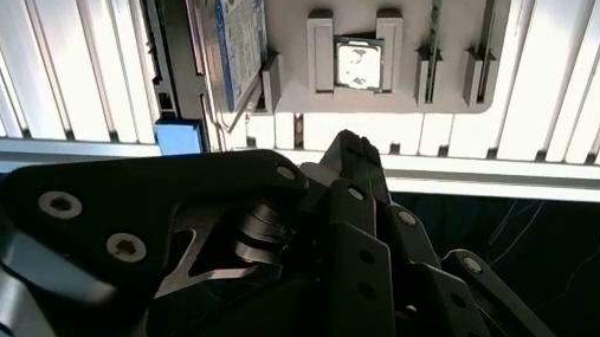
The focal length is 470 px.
Query: Is the small square silver processor chip more than 0.02 m in width? (yes/no)
Result: yes
